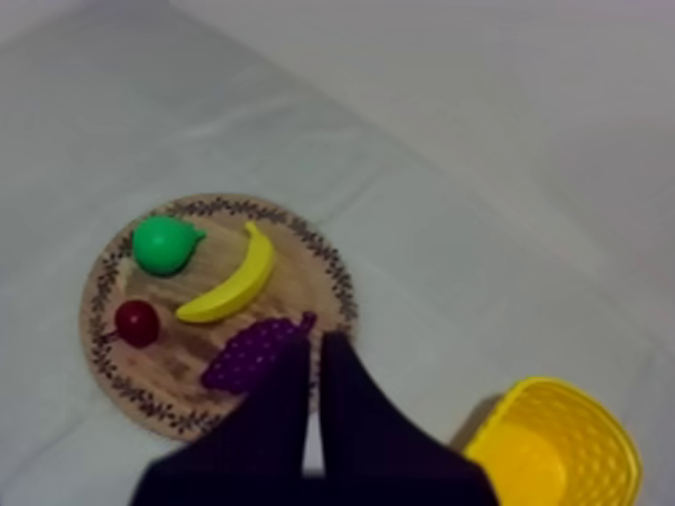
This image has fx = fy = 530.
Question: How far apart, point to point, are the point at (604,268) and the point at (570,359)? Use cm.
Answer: 13.8 cm

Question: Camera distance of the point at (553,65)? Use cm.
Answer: 54.3 cm

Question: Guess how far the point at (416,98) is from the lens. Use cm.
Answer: 69.0 cm

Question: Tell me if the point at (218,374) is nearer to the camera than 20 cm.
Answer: no

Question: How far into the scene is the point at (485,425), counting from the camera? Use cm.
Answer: 42.9 cm

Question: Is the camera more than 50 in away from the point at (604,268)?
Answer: no

